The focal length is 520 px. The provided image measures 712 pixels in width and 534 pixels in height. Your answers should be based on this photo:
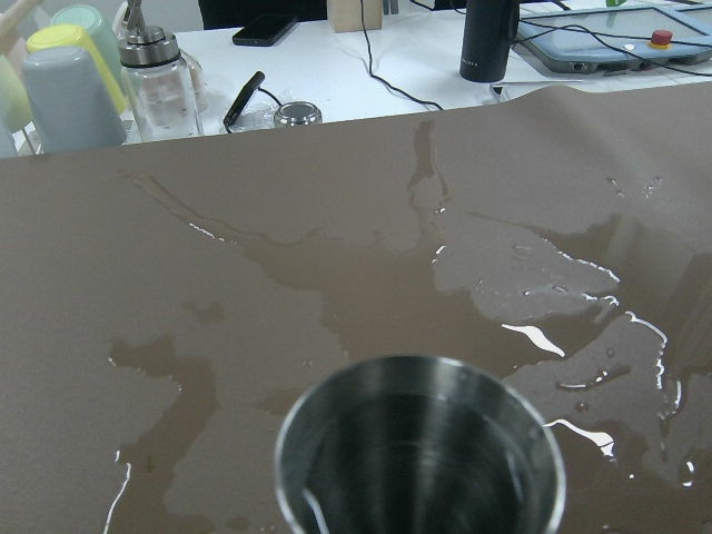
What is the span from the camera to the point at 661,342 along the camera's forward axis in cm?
26.6

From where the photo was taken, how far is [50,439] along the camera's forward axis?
232 mm

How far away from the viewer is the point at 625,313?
11.11 inches

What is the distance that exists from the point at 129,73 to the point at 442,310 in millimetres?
359

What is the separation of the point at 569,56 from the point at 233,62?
0.544 m

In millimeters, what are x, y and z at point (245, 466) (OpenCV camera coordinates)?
(-47, 84, 220)

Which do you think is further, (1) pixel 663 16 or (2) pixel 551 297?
(1) pixel 663 16

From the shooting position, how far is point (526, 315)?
11.11 inches

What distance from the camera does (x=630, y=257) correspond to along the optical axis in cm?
31.6

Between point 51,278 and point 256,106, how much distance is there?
18.77 inches

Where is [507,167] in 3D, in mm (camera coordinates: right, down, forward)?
(117, -79, 400)

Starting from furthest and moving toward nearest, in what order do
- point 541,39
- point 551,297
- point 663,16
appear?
point 663,16
point 541,39
point 551,297

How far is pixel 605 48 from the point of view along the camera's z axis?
80.9cm

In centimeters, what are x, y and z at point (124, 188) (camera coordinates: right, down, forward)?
(-17.4, -6.1, 38.7)

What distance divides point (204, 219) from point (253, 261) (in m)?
0.061

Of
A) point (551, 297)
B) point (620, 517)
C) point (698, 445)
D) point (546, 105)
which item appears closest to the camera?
point (620, 517)

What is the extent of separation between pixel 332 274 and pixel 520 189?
16.0cm

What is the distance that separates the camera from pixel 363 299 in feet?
0.964

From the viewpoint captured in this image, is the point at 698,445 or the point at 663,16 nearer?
the point at 698,445

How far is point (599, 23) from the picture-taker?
0.900 m

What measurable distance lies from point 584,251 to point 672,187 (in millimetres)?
111

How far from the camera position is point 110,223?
355 mm
